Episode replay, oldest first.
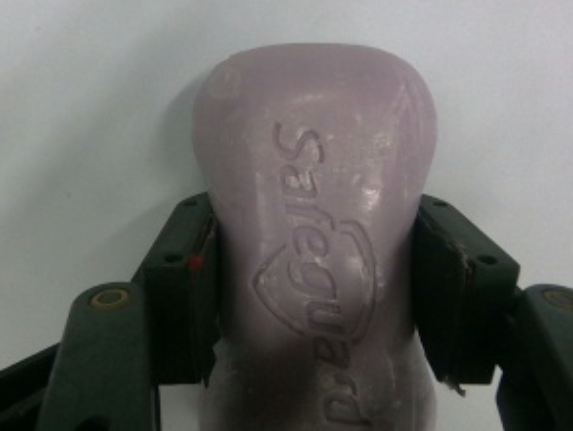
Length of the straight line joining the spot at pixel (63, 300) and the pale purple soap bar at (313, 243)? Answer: 0.074 m
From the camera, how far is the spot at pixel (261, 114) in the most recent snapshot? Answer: 0.076 m
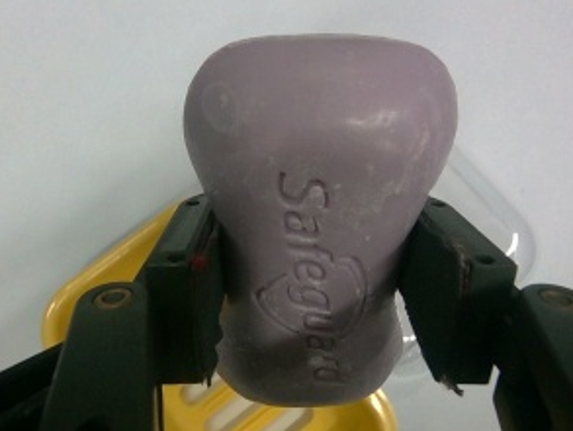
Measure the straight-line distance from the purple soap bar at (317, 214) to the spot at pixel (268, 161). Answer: 0.013 m
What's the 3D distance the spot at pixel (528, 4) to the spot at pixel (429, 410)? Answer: 0.213 m
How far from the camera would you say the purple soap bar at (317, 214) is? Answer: 0.080 m
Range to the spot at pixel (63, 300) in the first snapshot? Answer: 0.111 m
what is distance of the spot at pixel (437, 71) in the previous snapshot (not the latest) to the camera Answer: 0.111 m
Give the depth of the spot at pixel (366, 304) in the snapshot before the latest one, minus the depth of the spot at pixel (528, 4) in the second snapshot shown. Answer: -0.152 m
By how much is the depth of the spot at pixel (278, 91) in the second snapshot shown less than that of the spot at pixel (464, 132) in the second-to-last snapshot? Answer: 0.037 m
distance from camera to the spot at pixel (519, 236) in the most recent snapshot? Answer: 0.206 m
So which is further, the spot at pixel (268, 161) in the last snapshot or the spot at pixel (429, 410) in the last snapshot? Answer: The spot at pixel (429, 410) in the last snapshot
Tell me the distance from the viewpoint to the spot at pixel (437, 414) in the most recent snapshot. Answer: 0.192 m
